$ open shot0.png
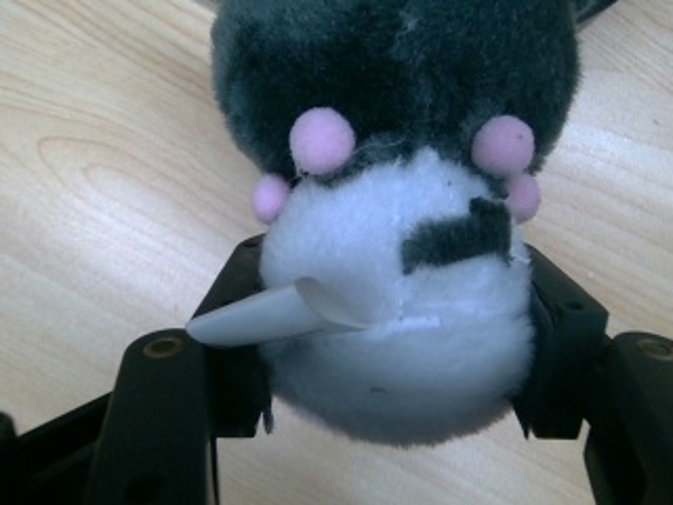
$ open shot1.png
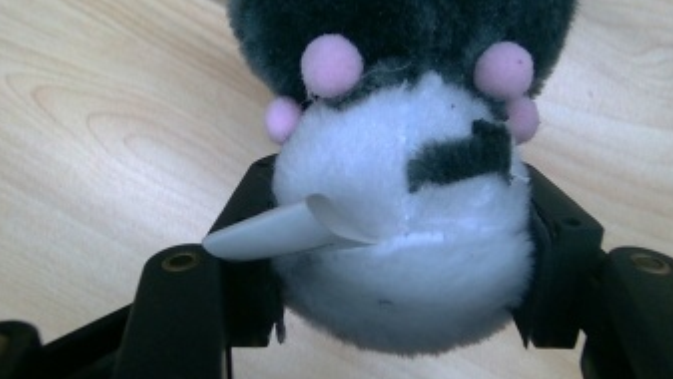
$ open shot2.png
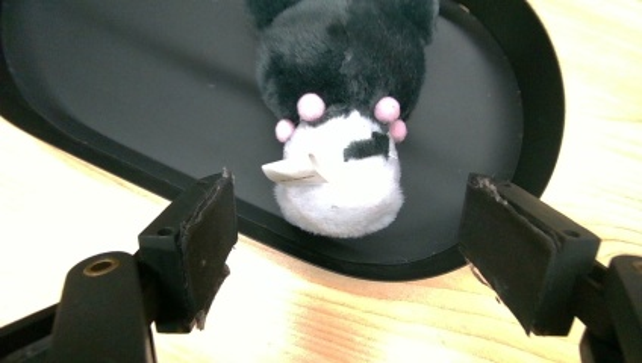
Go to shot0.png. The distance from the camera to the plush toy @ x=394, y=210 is 5.7 cm.
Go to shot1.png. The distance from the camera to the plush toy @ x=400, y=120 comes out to 5.7 cm.
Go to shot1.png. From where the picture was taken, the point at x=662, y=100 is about 19.6 cm away.
